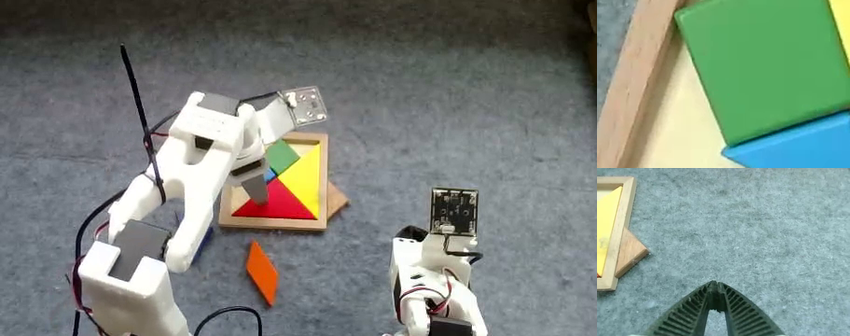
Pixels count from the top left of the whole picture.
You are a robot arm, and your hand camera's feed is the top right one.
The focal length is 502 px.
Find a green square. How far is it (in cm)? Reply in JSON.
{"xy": [768, 49], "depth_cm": 11.9}
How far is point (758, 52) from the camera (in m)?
0.120
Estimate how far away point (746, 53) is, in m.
0.121
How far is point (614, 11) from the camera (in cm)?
13.4
